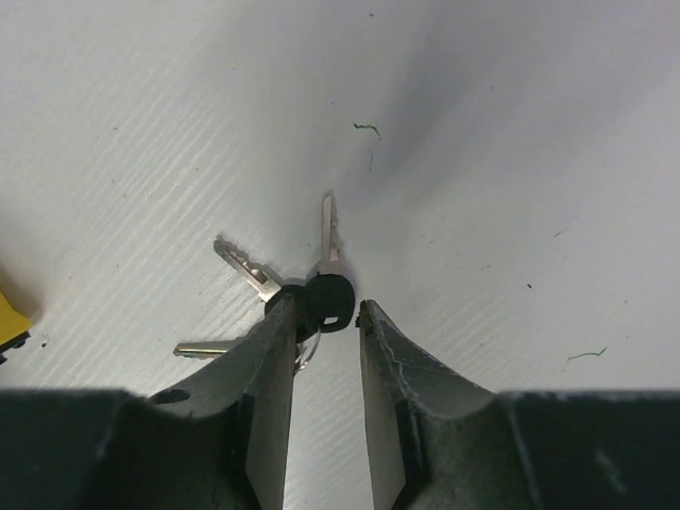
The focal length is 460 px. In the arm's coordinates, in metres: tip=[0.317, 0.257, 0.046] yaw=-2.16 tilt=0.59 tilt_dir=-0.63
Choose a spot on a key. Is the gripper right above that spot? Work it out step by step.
Key: pixel (266, 286)
Where the gripper would land: (325, 274)
Offset right in the image: about -0.024 m
Offset up in the image: about -0.007 m
Image right, in the arm's axes = (cos(yaw), sin(yaw)) = (cos(-2.16), sin(-2.16)) = (-0.556, -0.831)
Image up, in the arm's axes = (-sin(yaw), cos(yaw)) = (0.831, -0.556)
Move = offset right * image right + offset up * image up = -0.024 * (-0.556, -0.831) + (-0.007) * (0.831, -0.556) = (0.008, 0.024) m
Goal = tip + move = (0.317, 0.257) + (0.008, 0.024) = (0.325, 0.281) m
Length of the move = sqrt(0.008^2 + 0.024^2) = 0.025 m
Lined up (within 0.02 m)? 0.025 >= 0.02, so no
